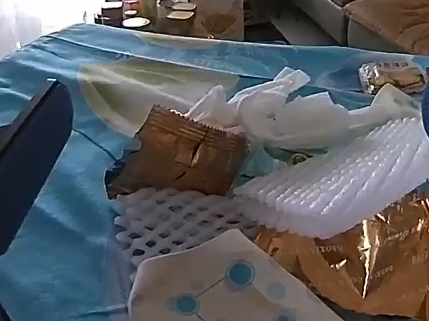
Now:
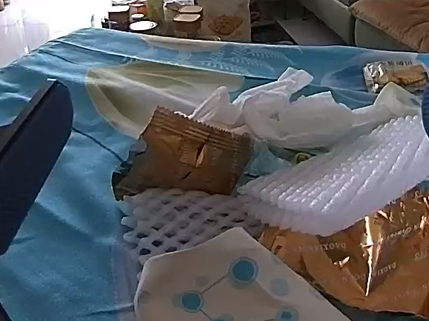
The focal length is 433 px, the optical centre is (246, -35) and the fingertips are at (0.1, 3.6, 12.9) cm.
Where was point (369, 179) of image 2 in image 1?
[369, 181]
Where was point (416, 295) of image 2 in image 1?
[413, 299]
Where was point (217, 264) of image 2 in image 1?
[213, 266]
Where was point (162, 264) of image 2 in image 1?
[158, 266]
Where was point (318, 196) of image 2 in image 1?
[317, 199]
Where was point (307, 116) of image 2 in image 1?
[304, 116]
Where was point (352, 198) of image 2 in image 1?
[351, 201]
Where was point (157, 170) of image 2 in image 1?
[151, 170]
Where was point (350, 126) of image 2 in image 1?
[347, 128]
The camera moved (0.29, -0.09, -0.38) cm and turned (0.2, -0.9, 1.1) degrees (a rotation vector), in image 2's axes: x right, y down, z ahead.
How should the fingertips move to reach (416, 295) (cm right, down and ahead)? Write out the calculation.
In image 1: (413, 299)
Lens distortion: too large to triangulate
Estimated depth: about 14.8 cm
Right of the camera: about 8.1 cm
Down from the camera: about 15.7 cm
From the fingertips = (right, down, depth) - fingertips = (8.1, 15.7, 14.8) - (0.1, 3.6, 12.9) = (8.0, 12.1, 1.9) cm
Between the fingers? no
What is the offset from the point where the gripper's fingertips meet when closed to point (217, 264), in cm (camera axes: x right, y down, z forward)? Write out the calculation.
In image 1: (213, 266)
Lens distortion: too large to triangulate
Estimated depth: about 13.9 cm
Right of the camera: about -1.2 cm
Down from the camera: about 11.7 cm
From the fingertips = (right, down, depth) - fingertips = (-1.2, 11.7, 13.9) - (0.1, 3.6, 12.9) = (-1.3, 8.1, 1.0) cm
Between the fingers? no
